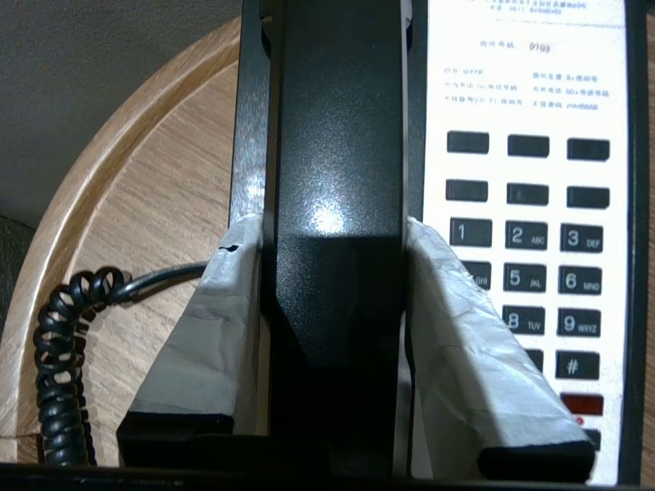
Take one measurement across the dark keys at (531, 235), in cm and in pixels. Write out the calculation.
Physical size ≈ 1.5 cm
Opposite edges: (505, 234), (547, 236)
Apparent size = √((547 − 505)² + (236 − 234)²) = 42 px
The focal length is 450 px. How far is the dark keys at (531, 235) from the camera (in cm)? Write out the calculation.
Depth = focal length × physical size / apparent size = 450 × 1.5 / 42 = 16.1 cm
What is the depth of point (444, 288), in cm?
8.4
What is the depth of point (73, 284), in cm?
19.4
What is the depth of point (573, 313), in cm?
16.1
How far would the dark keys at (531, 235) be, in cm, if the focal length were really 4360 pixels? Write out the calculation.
Depth = focal length × physical size / apparent size = 4360 × 1.5 / 42 = 155.7 cm
